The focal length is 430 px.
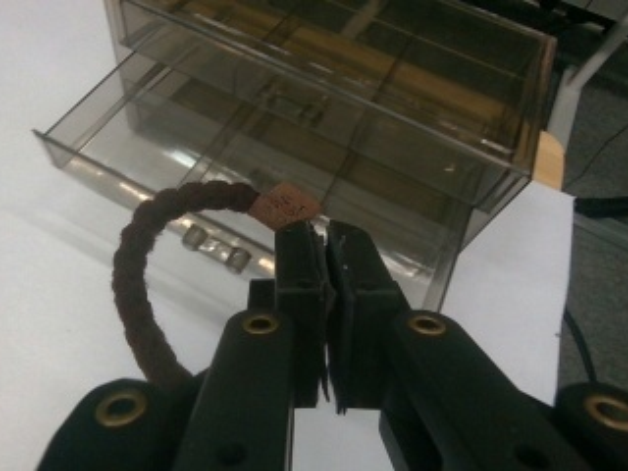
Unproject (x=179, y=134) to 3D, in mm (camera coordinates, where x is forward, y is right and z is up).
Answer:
(280, -91, 68)

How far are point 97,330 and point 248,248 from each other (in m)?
0.098

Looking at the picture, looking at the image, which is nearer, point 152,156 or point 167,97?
point 167,97

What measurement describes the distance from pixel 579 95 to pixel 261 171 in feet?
5.659

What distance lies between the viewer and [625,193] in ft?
4.554

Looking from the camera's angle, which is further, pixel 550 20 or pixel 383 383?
pixel 550 20

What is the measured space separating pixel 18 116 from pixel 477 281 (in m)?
0.337

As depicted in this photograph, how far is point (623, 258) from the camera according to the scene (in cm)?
125.2

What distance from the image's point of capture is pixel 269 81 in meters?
0.219

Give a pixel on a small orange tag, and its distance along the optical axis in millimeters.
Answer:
(283, 207), 126 millimeters

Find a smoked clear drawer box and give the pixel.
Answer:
(371, 67)

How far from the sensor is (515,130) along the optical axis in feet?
0.740

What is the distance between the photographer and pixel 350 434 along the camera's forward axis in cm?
22.2

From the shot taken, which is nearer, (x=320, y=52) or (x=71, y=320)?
(x=71, y=320)

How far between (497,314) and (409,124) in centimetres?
14.5

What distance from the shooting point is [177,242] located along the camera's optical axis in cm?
26.0

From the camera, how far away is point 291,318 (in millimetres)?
74

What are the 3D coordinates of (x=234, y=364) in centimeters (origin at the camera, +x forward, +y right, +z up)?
(6.3, -1.2, -1.9)

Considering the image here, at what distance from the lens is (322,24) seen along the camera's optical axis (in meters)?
0.296
